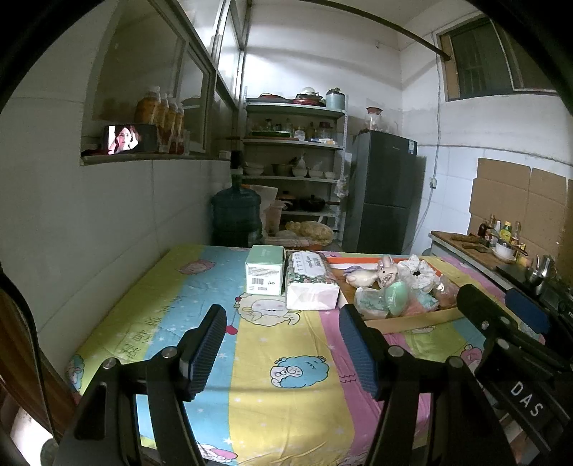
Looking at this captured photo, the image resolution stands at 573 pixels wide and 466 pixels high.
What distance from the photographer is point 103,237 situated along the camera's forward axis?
0.985 feet

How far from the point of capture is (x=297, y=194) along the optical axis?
2.273 meters

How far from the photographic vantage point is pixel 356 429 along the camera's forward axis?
16.2cm

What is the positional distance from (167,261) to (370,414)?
1.745 ft

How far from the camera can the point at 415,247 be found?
2157 mm

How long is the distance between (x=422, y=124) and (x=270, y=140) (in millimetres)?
1698

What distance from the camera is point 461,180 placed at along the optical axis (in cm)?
138.6

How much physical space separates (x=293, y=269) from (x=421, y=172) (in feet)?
7.670

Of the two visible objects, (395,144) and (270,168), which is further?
(270,168)

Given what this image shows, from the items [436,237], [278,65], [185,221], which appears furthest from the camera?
[278,65]

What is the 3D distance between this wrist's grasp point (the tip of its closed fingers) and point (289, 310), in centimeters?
23.7

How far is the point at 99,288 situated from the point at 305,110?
221.7cm

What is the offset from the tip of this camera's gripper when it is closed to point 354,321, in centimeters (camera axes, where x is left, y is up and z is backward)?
(-3.4, 0.1, 3.3)

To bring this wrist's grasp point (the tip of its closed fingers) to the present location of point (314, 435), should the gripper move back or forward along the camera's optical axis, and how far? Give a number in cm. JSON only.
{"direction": "forward", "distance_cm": 3.0}

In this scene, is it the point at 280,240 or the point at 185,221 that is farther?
the point at 280,240

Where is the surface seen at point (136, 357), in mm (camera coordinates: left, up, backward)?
(203, -147, -226)

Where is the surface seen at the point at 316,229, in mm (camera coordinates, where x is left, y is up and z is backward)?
(-211, 138, -1437)

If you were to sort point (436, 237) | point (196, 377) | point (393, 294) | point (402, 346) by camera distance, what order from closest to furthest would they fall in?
point (196, 377)
point (402, 346)
point (393, 294)
point (436, 237)

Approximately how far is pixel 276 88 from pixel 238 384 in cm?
260.8

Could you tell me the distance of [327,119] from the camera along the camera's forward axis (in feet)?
6.811

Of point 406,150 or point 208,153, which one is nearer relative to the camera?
point 208,153

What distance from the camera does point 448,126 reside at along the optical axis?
1.396 metres

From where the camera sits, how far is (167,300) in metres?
0.357

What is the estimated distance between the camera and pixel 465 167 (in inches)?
51.72

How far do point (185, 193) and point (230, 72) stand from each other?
1944mm

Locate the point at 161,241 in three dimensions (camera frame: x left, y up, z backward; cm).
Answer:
(34.7, 2.6, -55.4)

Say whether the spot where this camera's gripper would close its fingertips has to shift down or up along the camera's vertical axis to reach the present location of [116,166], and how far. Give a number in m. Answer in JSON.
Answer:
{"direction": "up", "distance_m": 0.198}
